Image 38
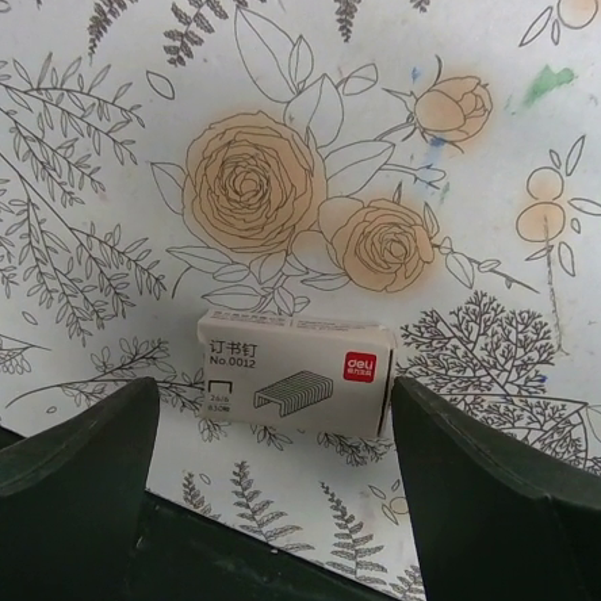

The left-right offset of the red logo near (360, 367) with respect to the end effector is 2.4 centimetres right.
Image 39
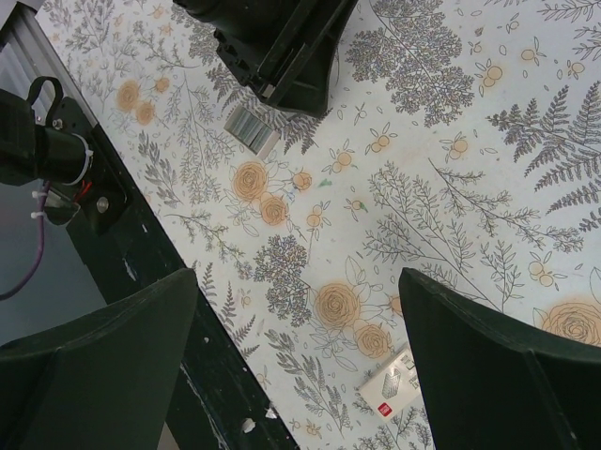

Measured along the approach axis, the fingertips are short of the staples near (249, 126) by 22.3 centimetres.
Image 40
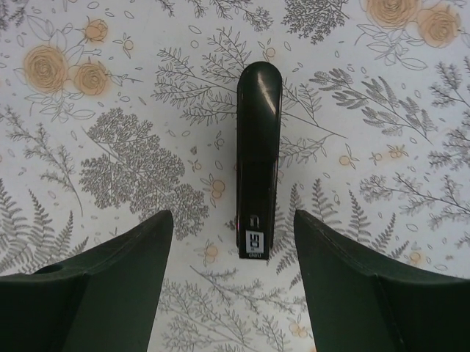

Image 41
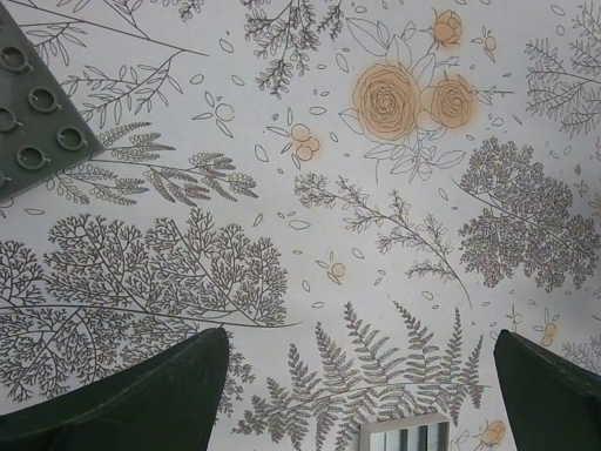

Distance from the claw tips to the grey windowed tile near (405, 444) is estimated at 14.3 centimetres.
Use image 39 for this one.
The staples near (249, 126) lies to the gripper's left.
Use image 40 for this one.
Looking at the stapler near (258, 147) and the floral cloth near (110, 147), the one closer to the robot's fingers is the stapler.
